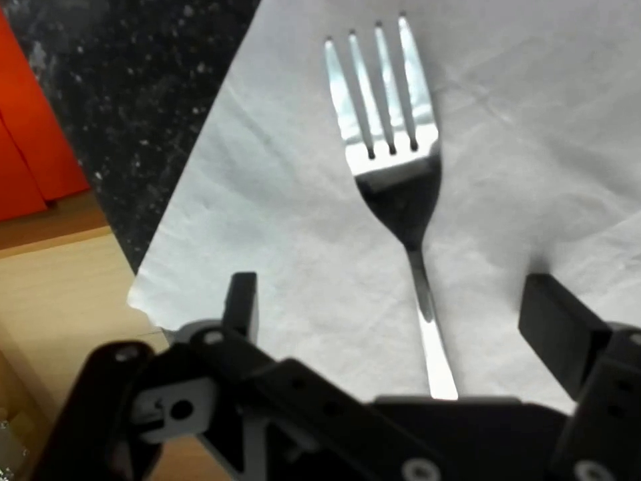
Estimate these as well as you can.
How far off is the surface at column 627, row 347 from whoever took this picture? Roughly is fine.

12 cm

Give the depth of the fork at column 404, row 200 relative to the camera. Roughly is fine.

15 cm

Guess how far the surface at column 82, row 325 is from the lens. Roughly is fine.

40 cm

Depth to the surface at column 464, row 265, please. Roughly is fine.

16 cm

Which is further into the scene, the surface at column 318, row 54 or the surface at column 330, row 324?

The surface at column 330, row 324

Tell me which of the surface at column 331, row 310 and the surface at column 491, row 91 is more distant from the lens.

The surface at column 331, row 310

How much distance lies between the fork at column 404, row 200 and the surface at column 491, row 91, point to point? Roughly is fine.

4 cm

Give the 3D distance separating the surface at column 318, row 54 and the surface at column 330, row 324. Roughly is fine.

9 cm

